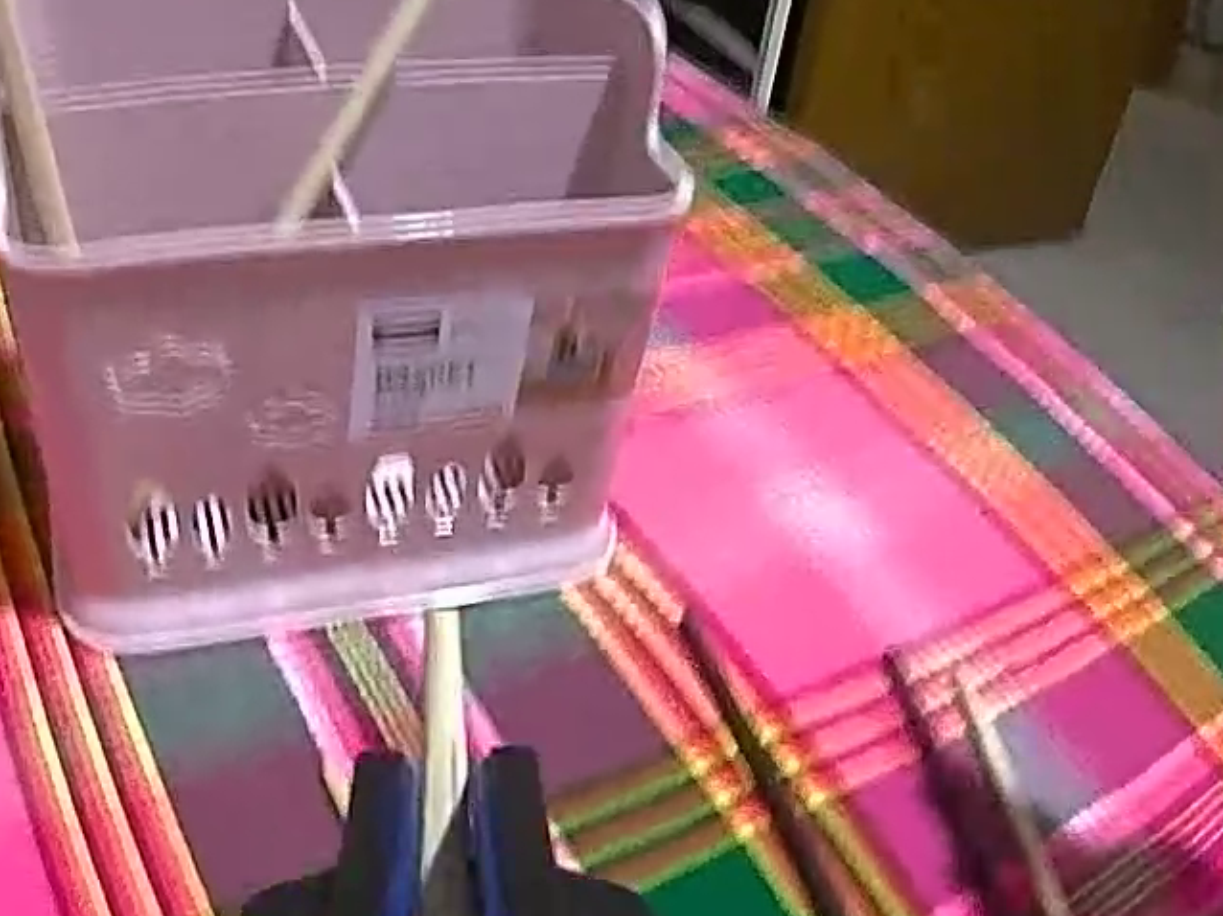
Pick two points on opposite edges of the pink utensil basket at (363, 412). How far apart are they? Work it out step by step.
Actual size ≈ 13.6 cm
Edge pixels: (10, 317), (686, 209)
Size in the image = √((686 - 10)² + (317 - 209)²) = 685 px
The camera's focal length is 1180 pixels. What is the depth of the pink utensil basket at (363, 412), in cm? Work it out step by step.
Depth = focal length × actual size / size in the image = 1180 × 13.6 / 685 = 23.4 cm
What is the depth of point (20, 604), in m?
0.28
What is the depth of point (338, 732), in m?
0.26
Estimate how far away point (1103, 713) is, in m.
0.28
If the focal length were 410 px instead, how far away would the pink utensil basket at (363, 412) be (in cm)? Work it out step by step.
Depth = focal length × actual size / size in the image = 410 × 13.6 / 685 = 8.1 cm
